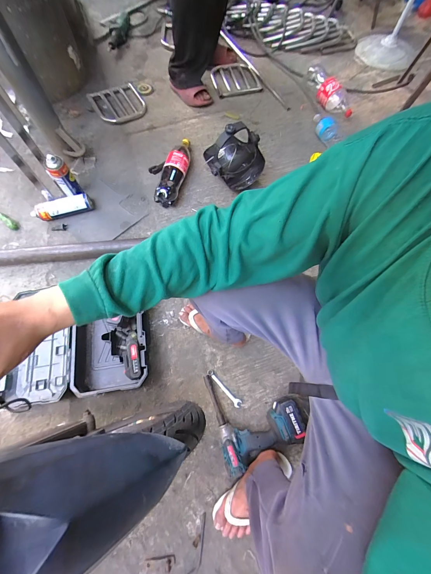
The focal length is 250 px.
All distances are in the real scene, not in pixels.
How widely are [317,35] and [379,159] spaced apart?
1800mm

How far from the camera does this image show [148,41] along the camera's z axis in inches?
59.19

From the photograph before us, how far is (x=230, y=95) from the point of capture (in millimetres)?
1279

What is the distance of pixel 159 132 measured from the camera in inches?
47.61

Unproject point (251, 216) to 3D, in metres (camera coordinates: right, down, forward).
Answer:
(0.042, -0.083, 0.294)

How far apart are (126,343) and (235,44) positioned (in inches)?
68.73

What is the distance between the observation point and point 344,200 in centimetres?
23.4

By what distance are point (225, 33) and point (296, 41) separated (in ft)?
1.314

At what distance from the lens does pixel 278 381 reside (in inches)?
32.39

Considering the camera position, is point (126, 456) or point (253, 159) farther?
point (253, 159)

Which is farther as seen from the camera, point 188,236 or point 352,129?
point 352,129

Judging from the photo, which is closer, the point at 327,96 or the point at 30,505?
the point at 30,505

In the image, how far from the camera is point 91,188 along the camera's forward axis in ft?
3.558

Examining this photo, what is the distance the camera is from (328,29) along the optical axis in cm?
139.6

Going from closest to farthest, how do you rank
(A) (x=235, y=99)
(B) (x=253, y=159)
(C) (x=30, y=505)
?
1. (C) (x=30, y=505)
2. (B) (x=253, y=159)
3. (A) (x=235, y=99)

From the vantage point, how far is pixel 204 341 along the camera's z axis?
2.873 feet

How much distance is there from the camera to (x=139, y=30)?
4.958 ft

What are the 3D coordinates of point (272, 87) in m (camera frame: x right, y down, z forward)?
(0.305, -1.065, 1.327)

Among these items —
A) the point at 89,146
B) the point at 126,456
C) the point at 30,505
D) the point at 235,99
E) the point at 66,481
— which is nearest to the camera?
the point at 30,505

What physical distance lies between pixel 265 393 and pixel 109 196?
39.29 inches

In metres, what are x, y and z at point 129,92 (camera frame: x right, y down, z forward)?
(-0.448, -1.013, 1.297)

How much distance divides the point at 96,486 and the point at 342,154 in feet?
1.435

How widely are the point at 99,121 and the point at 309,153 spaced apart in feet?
3.373
